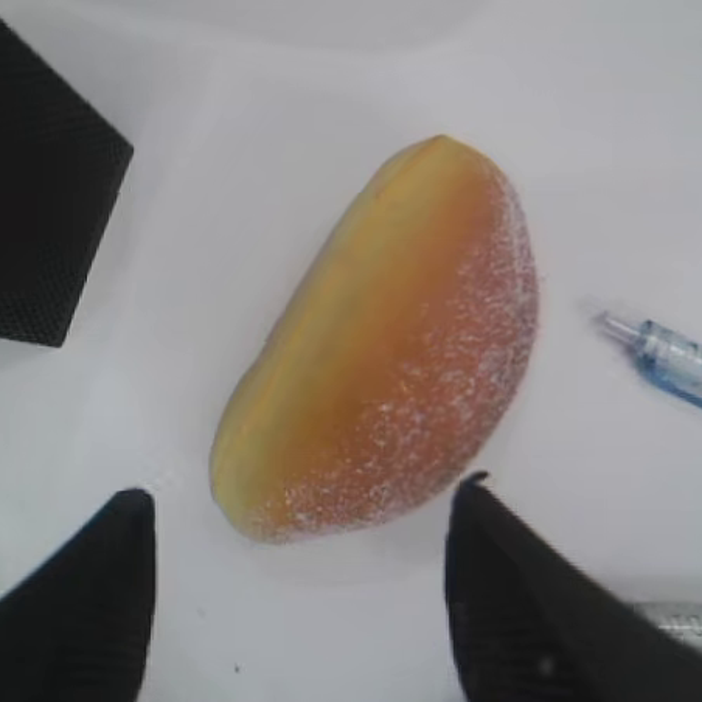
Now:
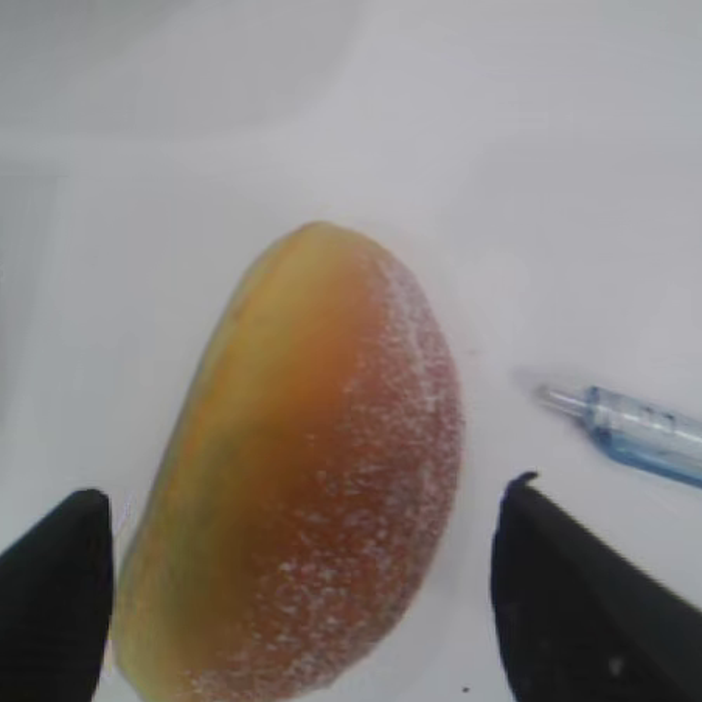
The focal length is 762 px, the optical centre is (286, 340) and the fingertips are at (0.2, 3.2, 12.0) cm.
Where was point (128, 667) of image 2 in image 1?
[223, 484]
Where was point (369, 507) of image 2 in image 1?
[463, 369]
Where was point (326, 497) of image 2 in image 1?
[427, 357]
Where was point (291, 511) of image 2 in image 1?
[395, 364]
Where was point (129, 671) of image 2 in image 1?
[222, 490]
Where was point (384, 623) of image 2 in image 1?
[452, 467]
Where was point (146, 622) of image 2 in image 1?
[249, 442]
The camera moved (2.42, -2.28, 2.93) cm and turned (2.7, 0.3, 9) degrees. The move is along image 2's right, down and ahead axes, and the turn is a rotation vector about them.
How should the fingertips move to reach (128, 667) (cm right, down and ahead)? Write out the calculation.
Same point in image 1: (223, 484)
Lens distortion: small
Corrected for the turn = (223, 484) rotated by (-2.7, -0.3, -9) degrees = (245, 530)
Shift in y = 530 − 667 = -137 px
Pixels from centre = 530 − 340 = 190 px
Depth = (focal length × move down − pixels from centre × move ahead) / shift = (762 × (-2.28) − 190 × 2.93) / (-137) = (-1737.36 − 556.7) / (-137) = -2294.06 / (-137) = 16.7 cm
Right of the camera = (x − centre x) × depth / focal length = (128 − 286) × 16.7 / 762 = -3.5 cm
Down from the camera = (y − centre y) × depth / focal length = (667 − 340) × 16.7 / 762 = 7.2 cm
From the fingertips = (right, down, depth) − fingertips = (-3.5, 7.2, 16.7) − (0.2, 3.2, 12.0) = (-3.7, 4.0, 4.7) cm
Would the fingertips close on that exact spot? no
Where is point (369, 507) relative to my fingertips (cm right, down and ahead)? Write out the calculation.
Same point in image 1: (463, 369)
Lens distortion: small
Corrected for the turn = (463, 369) rotated by (-2.7, -0.3, -9) degrees = (464, 377)
Shift in y = 377 − 507 = -130 px
Pixels from centre = 377 − 340 = 37 px
Depth = (focal length × move down − pixels from centre × move ahead) / shift = (762 × (-2.28) − 37 × 2.93) / (-130) = (-1737.36 − 108.41) / (-130) = -1845.77 / (-130) = 14.2 cm
Right of the camera = (x − centre x) × depth / focal length = (369 − 286) × 14.2 / 762 = 1.5 cm
Down from the camera = (y − centre y) × depth / focal length = (507 − 340) × 14.2 / 762 = 3.1 cm
From the fingertips = (right, down, depth) − fingertips = (1.5, 3.1, 14.2) − (0.2, 3.2, 12.0) = (1.3, -0.1, 2.2) cm
Would the fingertips close on that exact spot? no
